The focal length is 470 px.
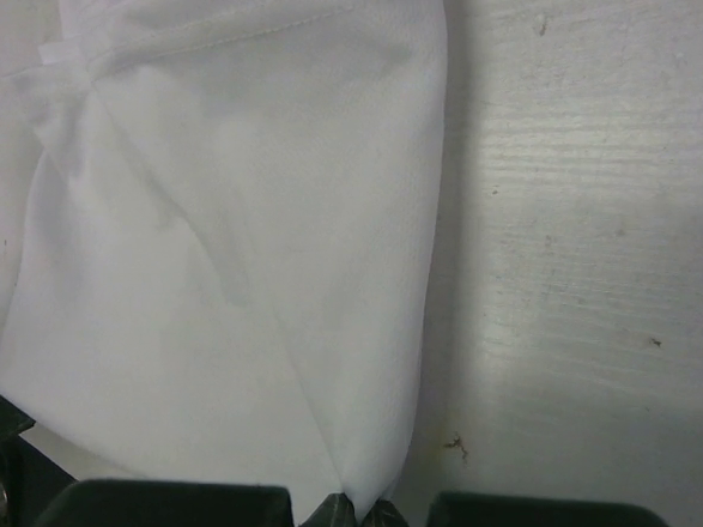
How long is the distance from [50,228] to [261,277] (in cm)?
15.6

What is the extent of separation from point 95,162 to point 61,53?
0.179 feet

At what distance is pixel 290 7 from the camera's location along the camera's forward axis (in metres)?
0.146

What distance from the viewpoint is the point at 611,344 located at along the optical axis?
0.101 meters

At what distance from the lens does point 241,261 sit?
0.177 m

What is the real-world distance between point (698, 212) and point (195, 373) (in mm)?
180

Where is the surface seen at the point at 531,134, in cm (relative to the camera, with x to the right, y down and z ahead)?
(4.0, -2.9, 10.5)

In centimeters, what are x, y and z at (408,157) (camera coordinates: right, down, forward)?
(1.6, -3.0, 13.2)

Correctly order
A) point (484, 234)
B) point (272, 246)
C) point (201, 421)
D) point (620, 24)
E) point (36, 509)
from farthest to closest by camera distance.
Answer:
1. point (36, 509)
2. point (201, 421)
3. point (272, 246)
4. point (484, 234)
5. point (620, 24)

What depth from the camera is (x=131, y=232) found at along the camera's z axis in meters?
0.219

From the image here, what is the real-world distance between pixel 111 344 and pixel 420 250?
0.171 m

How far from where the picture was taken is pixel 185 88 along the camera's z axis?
0.623ft

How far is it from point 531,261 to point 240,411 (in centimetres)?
12.8

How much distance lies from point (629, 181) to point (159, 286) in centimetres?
18.3

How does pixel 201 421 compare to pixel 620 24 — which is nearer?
pixel 620 24

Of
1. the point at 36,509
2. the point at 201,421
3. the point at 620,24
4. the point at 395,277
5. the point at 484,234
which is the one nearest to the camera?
the point at 620,24

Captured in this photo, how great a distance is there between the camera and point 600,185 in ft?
0.322

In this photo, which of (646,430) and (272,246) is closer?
(646,430)

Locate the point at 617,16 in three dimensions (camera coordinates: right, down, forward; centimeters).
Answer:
(5.3, -4.9, 9.2)

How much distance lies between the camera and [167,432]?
20.8 centimetres

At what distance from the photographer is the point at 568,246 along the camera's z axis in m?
0.104

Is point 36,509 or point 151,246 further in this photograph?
point 36,509

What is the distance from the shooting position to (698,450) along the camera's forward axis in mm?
94
